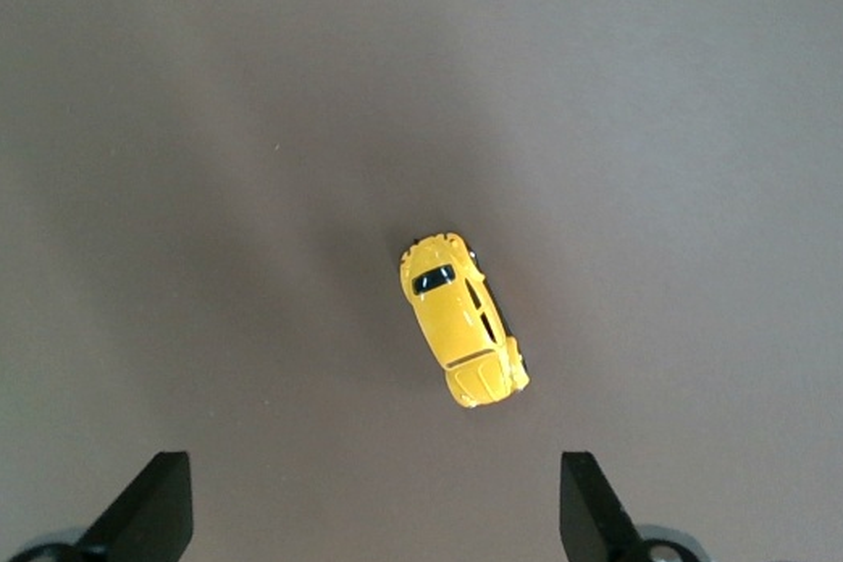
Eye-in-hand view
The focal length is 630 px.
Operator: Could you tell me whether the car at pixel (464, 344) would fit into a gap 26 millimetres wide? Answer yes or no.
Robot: no
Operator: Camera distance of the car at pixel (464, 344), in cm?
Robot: about 34.8 centimetres
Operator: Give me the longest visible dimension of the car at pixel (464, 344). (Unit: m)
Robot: about 0.106 metres
